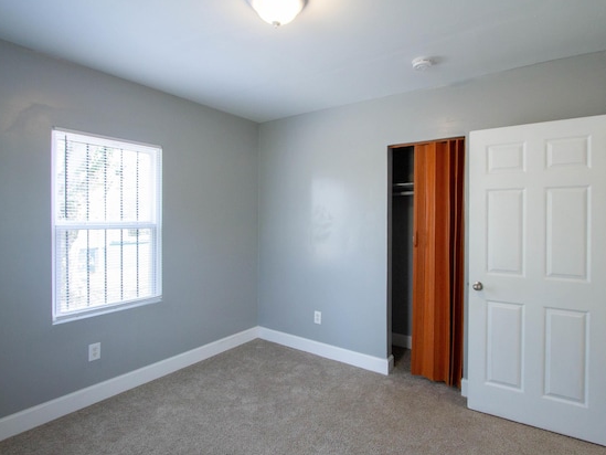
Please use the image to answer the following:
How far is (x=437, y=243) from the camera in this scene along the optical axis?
2.80m

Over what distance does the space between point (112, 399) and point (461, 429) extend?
257 cm

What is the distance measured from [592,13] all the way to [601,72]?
1.89 feet

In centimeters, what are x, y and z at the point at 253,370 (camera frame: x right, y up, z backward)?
(-45, -132, -313)

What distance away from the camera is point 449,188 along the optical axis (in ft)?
8.91

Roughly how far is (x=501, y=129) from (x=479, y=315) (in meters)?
1.34

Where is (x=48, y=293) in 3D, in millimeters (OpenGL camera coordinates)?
(-1741, -450, -2414)

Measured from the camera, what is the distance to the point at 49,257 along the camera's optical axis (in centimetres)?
242

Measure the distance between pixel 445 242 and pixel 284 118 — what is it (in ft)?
7.10

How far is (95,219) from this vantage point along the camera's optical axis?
2672mm

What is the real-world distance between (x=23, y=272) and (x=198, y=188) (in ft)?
4.81

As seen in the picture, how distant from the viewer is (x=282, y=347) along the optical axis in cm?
369

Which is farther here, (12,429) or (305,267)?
(305,267)

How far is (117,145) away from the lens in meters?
2.79

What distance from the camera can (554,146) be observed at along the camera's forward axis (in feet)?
6.82

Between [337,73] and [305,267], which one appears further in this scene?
[305,267]

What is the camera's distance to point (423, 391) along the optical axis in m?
2.70

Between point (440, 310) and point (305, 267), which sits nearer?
point (440, 310)

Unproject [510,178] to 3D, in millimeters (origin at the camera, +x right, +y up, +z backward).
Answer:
(1441, 340, -2237)

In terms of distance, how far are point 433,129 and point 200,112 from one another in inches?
86.7

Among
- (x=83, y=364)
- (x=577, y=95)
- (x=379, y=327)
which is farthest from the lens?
(x=379, y=327)

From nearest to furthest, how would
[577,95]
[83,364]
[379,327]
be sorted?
1. [577,95]
2. [83,364]
3. [379,327]

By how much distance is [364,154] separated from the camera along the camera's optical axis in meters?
3.15
